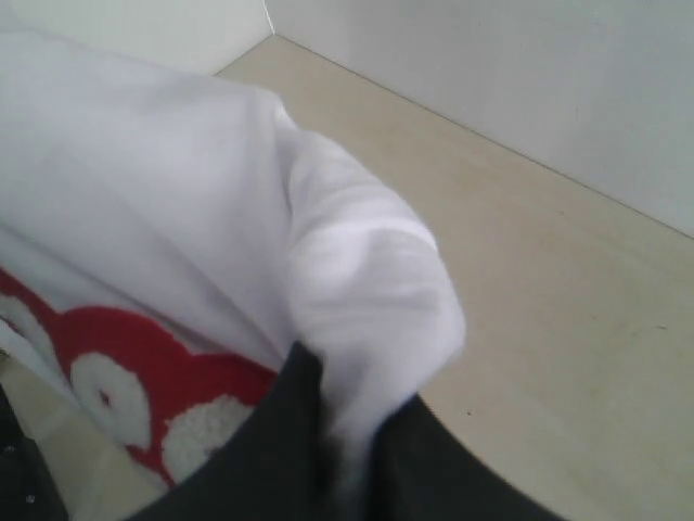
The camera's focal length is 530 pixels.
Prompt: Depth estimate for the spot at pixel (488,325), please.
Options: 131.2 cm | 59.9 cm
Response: 59.9 cm

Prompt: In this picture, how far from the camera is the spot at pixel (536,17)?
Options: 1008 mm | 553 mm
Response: 553 mm

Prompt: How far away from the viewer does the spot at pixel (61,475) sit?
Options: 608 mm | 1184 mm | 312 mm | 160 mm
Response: 608 mm

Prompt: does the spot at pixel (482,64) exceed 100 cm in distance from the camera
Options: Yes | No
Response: No

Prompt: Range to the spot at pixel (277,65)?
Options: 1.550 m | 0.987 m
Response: 0.987 m

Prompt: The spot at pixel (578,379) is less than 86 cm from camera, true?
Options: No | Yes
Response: Yes

